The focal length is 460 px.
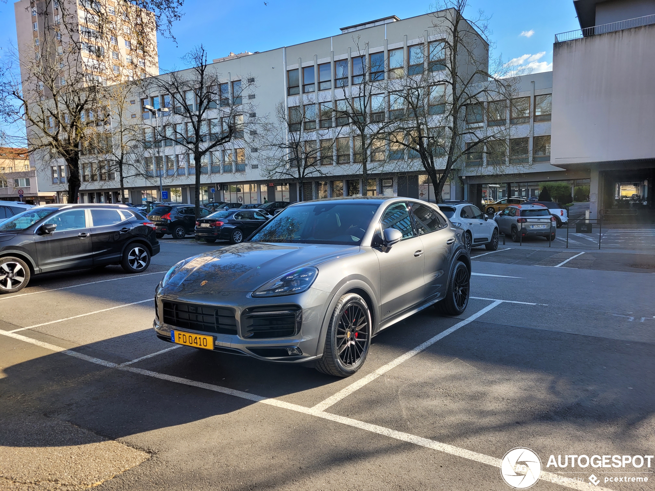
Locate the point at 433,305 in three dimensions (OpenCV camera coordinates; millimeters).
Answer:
(1471, 830, 6383)

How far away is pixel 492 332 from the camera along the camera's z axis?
227 inches

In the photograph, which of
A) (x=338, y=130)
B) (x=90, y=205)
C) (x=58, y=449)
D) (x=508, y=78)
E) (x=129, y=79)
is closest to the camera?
(x=58, y=449)

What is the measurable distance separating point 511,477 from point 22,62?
2652cm

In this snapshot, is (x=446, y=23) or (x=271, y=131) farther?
(x=271, y=131)

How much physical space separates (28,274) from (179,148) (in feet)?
155

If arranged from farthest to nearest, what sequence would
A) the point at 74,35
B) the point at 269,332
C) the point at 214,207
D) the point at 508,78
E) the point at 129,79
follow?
the point at 214,207 > the point at 508,78 > the point at 129,79 > the point at 74,35 > the point at 269,332

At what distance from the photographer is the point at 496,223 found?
15.9 metres

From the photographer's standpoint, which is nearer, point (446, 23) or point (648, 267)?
point (648, 267)

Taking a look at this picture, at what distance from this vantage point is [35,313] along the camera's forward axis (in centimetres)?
716

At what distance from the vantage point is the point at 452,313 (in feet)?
21.2

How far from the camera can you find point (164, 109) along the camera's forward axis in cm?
2994

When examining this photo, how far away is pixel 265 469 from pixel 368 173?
1556 inches

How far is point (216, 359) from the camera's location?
4.86 meters

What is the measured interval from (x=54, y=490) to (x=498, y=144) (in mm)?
22934

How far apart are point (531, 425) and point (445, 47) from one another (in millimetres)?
21375

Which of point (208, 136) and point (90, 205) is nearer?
point (90, 205)

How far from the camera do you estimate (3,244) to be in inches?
343

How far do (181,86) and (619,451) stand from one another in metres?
24.0

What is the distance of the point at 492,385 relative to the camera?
408cm

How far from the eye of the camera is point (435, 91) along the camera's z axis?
110 feet

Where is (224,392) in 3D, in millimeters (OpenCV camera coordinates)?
(-903, 1283, 4008)

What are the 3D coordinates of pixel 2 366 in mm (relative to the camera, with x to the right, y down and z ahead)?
(-3378, 1260, 4762)
